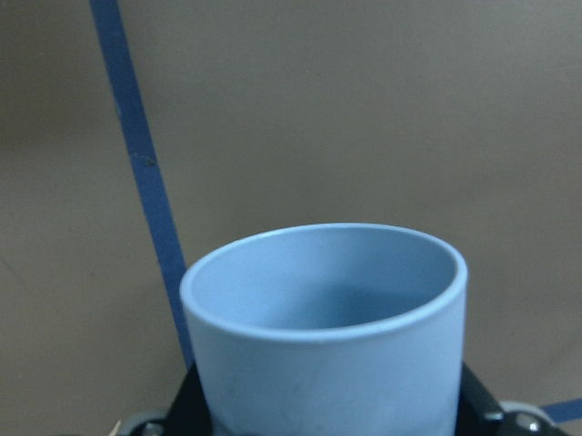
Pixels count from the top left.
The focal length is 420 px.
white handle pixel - not in view
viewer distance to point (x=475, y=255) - 17.1 centimetres
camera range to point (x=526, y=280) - 17.4 centimetres
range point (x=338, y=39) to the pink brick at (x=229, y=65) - no pink brick in this image
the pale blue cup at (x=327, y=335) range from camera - 9.6 centimetres
